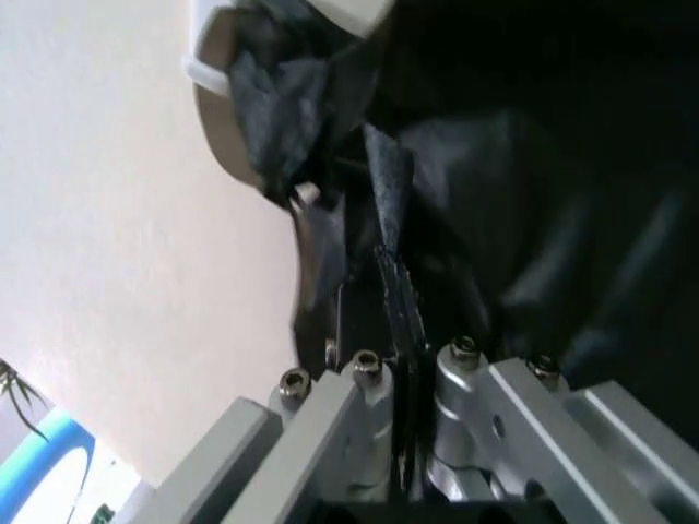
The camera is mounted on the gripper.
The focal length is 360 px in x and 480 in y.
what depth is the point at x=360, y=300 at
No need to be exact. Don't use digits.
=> four inches
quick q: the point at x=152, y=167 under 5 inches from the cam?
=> no
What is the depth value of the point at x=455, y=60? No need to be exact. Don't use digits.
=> four inches
